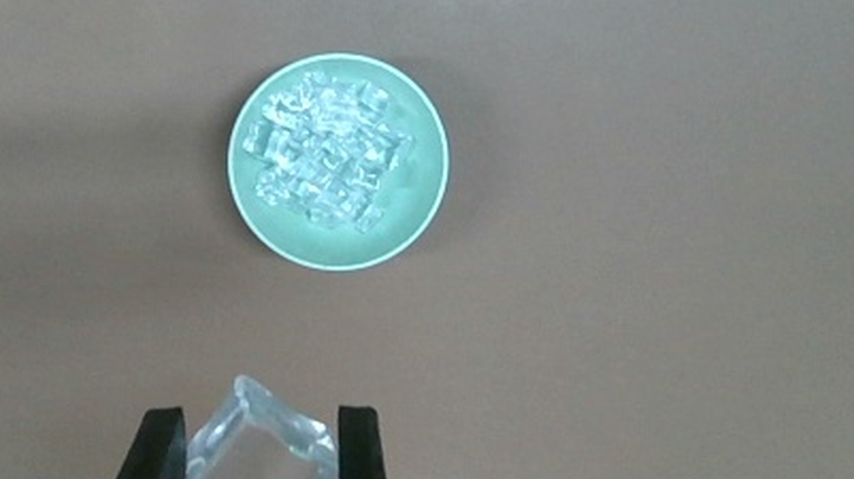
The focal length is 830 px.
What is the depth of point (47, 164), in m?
0.56
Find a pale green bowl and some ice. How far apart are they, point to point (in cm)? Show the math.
Pale green bowl: at (409, 190), depth ~ 53.7 cm
Ice: at (263, 458), depth ~ 17.1 cm
Offset across the image ~ 8.3 cm
Depth offset = 53.7 - 17.1 = 36.6 cm
Distance = sqrt(offset across the image**2 + depth offset**2) = sqrt(8.3**2 + 36.6**2) = 37.5 cm
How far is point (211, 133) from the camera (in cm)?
55.5
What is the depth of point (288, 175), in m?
0.53
